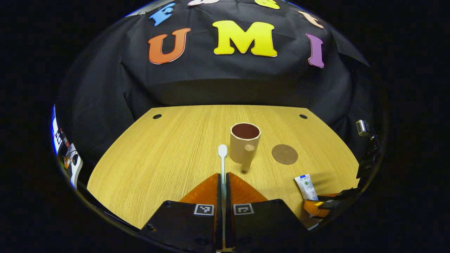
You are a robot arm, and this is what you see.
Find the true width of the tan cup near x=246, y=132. roughly 6.6 cm
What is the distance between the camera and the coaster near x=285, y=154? I'd estimate 30.5 cm.
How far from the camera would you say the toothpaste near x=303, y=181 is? Its depth is about 20.1 cm.
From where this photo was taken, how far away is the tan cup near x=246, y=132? The depth is 30.2 cm.
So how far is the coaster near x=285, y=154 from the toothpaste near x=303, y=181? Approximately 12.2 cm.
